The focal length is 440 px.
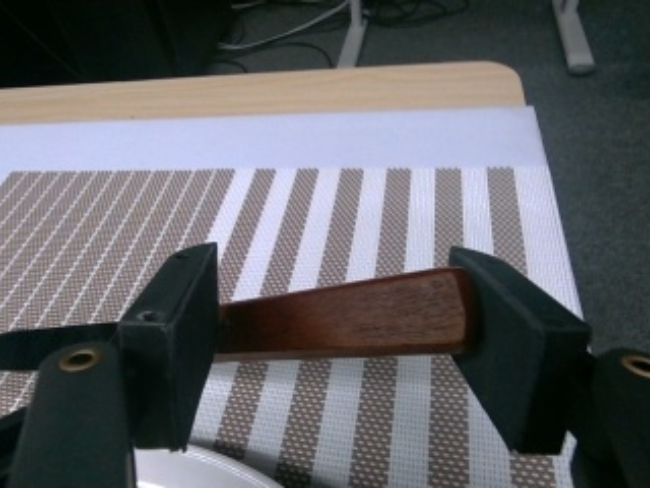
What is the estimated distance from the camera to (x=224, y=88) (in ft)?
1.098

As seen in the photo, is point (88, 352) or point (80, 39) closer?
point (88, 352)

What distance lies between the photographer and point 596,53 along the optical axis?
1562 mm

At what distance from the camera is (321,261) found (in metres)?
0.190

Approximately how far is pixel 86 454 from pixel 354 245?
15.4cm

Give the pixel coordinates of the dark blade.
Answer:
[41,346]

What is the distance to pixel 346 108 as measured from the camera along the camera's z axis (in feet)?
0.975

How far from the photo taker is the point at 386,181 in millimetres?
217

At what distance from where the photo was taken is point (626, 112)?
1355 mm

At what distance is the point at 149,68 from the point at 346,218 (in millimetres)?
1501

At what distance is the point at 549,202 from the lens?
198 millimetres

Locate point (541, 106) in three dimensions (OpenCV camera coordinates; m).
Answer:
(0.665, -0.424, 1.418)

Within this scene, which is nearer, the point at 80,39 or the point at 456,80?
the point at 456,80

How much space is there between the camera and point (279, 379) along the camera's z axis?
0.158 metres

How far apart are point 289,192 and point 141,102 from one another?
0.631ft

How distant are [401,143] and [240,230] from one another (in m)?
0.096

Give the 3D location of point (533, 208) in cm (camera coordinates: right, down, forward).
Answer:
(8.9, -1.5, 19.7)

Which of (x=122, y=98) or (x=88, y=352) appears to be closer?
(x=88, y=352)
